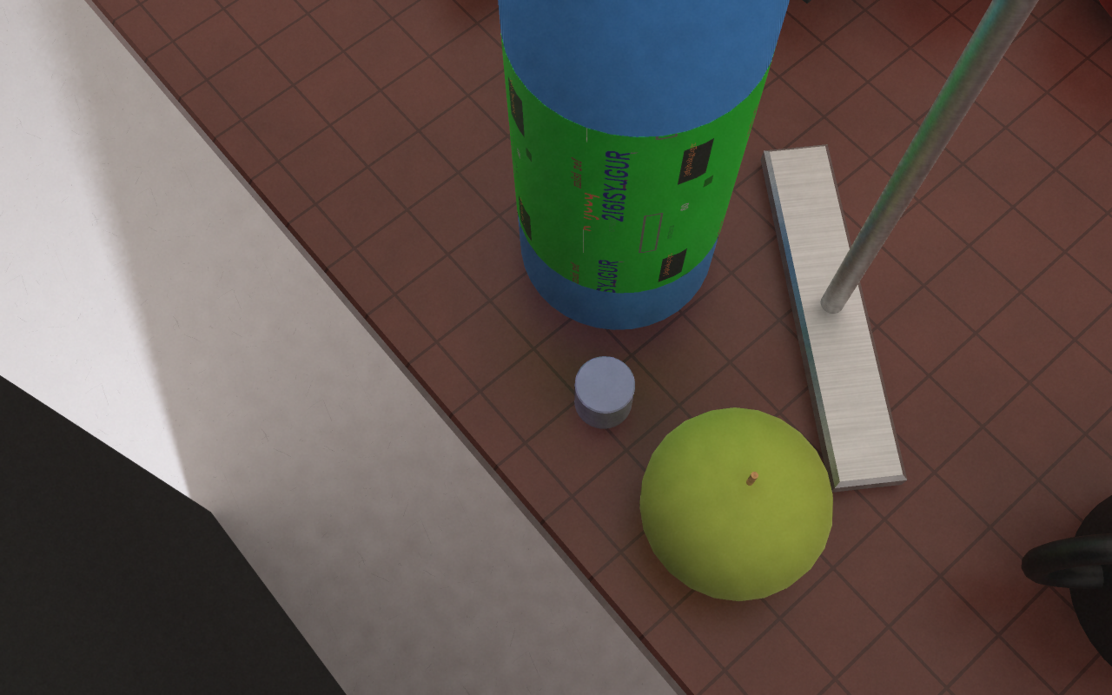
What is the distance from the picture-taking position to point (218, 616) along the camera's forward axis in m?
0.854

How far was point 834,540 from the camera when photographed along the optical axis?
0.420m

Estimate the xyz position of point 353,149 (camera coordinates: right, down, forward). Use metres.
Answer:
(-0.097, -0.094, 0.489)

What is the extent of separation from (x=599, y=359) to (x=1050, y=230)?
8.72 inches

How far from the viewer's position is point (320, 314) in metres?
1.330

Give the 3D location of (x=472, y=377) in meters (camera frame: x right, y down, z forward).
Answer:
(-0.037, 0.013, 0.447)

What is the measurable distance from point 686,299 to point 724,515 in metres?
0.123

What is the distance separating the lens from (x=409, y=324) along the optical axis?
1.496 ft

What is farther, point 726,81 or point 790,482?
point 790,482

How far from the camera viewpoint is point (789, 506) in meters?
0.360

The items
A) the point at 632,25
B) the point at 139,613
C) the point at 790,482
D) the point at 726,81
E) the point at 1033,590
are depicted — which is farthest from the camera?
the point at 139,613

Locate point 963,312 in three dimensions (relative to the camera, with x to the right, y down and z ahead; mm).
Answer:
(181, -16, 456)

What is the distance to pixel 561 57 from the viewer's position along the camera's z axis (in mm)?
286

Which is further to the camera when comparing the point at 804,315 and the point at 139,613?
the point at 139,613

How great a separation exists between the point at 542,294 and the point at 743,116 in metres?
0.156

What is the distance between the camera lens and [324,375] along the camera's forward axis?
129.9 centimetres

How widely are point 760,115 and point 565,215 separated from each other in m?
0.169

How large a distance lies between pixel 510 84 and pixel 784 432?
0.159m

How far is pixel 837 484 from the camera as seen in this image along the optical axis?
0.417m

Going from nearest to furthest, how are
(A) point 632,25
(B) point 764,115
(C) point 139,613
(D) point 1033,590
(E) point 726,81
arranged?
1. (A) point 632,25
2. (E) point 726,81
3. (D) point 1033,590
4. (B) point 764,115
5. (C) point 139,613

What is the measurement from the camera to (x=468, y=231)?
472mm

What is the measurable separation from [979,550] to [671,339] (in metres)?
0.153

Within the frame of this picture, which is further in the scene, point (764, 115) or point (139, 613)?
point (139, 613)
